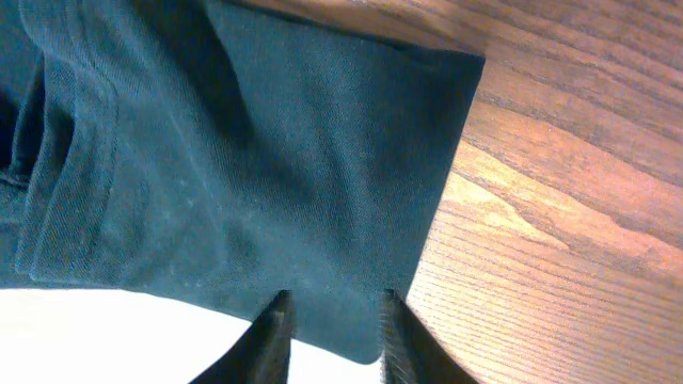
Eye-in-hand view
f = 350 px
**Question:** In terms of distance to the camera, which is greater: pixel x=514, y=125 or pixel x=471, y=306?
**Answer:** pixel x=471, y=306

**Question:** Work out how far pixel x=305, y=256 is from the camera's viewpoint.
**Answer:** 150 millimeters

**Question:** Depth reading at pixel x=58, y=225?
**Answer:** 151 millimeters

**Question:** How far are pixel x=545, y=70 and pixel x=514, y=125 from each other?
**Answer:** 25 millimeters

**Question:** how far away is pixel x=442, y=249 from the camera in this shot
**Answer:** 178 millimeters

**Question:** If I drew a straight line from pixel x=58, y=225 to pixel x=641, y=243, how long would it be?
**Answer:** 271 millimeters

